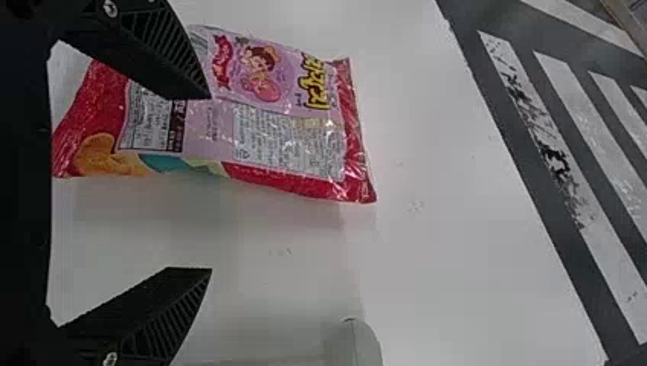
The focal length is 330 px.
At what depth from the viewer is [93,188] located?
24.0 cm

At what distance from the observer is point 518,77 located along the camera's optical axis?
252.0 centimetres

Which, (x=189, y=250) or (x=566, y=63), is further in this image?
(x=566, y=63)

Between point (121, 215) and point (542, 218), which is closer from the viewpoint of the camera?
point (121, 215)

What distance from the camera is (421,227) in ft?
1.18

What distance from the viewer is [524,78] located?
8.426ft

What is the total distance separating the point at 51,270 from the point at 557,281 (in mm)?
515

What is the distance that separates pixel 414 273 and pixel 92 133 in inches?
11.55

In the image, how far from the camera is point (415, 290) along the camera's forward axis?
319mm

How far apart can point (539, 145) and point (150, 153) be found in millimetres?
2483

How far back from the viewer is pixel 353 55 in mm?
447

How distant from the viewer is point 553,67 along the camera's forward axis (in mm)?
2955

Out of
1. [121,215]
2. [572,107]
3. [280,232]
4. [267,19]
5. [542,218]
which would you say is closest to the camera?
[121,215]

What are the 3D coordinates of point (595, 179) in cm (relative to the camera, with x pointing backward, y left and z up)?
(-232.0, -188.7, 1.7)

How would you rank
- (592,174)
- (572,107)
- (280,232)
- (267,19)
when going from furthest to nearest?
(572,107), (592,174), (267,19), (280,232)

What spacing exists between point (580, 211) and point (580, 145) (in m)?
0.71

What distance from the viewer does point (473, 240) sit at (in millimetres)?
384

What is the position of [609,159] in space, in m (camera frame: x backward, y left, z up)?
(-2.584, -2.210, 0.175)

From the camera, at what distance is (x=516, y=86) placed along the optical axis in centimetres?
243.6

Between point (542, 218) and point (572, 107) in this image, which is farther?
point (572, 107)

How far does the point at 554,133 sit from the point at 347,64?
2.58 m

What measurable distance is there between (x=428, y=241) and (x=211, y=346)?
23.1 centimetres

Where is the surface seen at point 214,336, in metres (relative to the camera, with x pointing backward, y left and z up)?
(-0.230, 0.080, -0.108)
